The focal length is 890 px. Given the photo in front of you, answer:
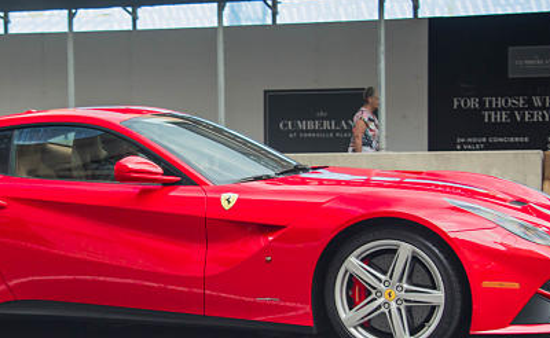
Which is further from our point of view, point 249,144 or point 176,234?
point 249,144

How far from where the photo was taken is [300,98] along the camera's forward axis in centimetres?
1743

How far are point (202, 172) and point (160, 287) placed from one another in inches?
26.8

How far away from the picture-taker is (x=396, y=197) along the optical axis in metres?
4.61

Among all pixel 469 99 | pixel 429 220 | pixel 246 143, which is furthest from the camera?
pixel 469 99

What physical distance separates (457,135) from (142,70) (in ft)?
20.8

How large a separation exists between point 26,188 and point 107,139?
1.79 ft

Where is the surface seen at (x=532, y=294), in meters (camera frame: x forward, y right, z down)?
(4.40, 1.24, 0.61)

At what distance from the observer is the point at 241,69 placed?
1775cm

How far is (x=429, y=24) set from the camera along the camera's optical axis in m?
17.0

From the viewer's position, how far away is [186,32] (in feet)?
58.4

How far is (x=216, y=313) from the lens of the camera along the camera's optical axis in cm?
471

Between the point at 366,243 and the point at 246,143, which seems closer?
the point at 366,243

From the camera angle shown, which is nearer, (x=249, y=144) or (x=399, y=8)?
(x=249, y=144)

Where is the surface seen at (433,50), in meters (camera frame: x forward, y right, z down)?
(16.98, 2.98, -2.24)

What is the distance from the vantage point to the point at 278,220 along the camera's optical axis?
183 inches

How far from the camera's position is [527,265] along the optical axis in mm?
4381

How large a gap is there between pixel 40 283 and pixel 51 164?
702 millimetres

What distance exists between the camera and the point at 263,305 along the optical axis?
184 inches

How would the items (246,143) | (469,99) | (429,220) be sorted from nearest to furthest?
(429,220) < (246,143) < (469,99)

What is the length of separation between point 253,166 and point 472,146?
39.8 ft

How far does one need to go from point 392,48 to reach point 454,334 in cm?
1304

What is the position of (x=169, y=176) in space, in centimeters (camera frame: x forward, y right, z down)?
(492, -58, 4)
